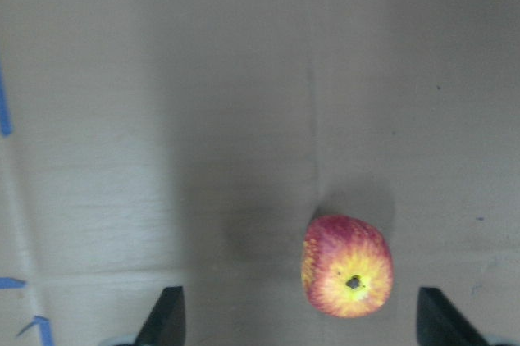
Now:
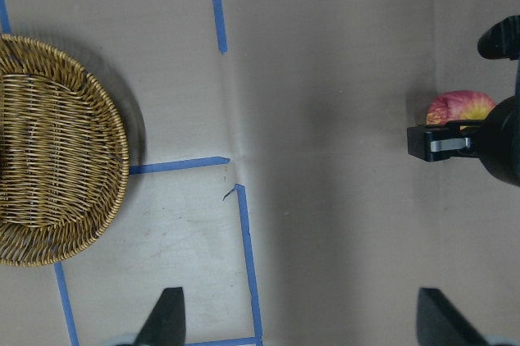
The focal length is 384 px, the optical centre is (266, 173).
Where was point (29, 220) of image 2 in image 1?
out of view
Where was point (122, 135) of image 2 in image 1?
out of view
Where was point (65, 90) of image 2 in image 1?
out of view
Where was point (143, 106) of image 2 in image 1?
out of view
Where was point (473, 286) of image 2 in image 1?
out of view
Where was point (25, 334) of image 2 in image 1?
out of view
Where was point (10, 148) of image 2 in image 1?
out of view
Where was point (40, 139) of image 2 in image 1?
out of view
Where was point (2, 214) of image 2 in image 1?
out of view
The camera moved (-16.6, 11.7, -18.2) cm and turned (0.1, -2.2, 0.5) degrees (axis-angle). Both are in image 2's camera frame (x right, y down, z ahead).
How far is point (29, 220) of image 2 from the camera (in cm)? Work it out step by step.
Match in image 1: out of view, so can't triangulate
Estimated depth ≈ 45.3 cm
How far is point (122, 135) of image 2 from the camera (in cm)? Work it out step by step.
Match in image 1: out of view, so can't triangulate
Estimated depth ≈ 39.9 cm
